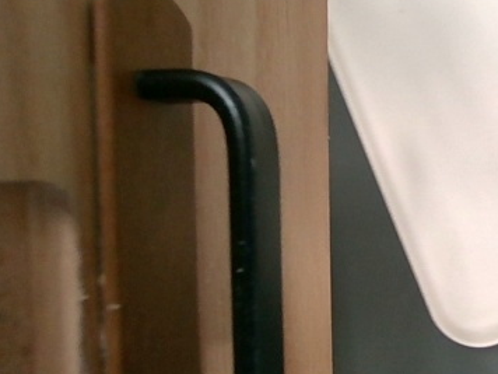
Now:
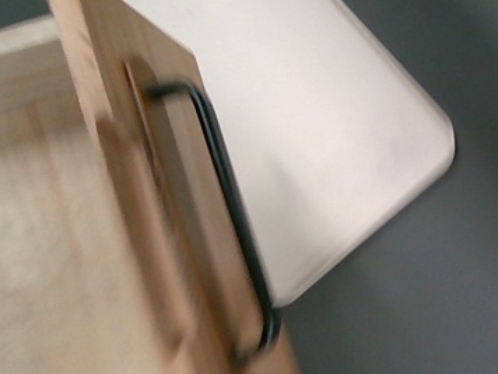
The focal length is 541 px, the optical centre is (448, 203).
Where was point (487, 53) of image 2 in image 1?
out of view
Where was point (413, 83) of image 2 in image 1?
out of view
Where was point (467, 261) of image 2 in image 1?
out of view
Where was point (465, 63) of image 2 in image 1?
out of view
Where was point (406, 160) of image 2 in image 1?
out of view
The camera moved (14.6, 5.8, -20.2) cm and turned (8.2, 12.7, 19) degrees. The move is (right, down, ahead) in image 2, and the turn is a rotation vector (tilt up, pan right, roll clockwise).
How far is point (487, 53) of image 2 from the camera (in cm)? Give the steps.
Match in image 1: out of view, so can't triangulate
Depth ≈ 58.1 cm
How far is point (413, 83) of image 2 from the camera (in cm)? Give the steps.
Match in image 1: out of view, so can't triangulate
Depth ≈ 58.4 cm
